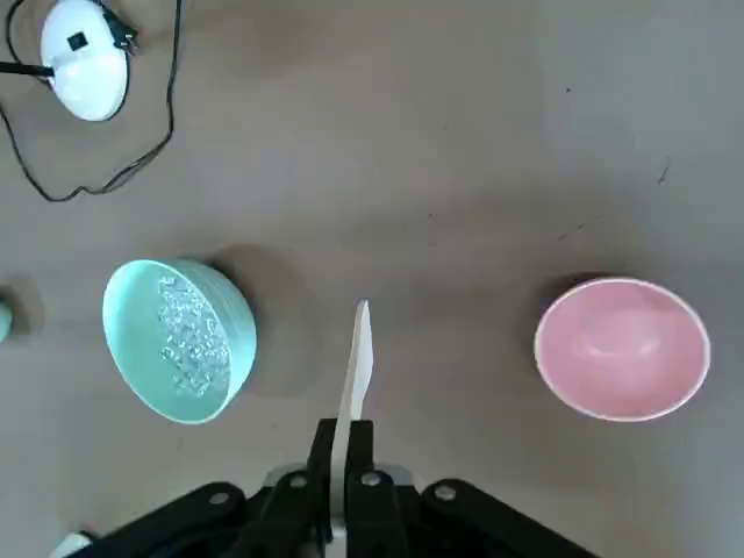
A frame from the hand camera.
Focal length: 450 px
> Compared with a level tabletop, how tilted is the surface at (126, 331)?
80°
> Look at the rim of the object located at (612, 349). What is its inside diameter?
4.3 inches
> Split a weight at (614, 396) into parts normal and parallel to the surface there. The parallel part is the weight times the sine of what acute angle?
62°
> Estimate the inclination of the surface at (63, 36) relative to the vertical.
75°
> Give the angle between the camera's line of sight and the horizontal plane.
60°
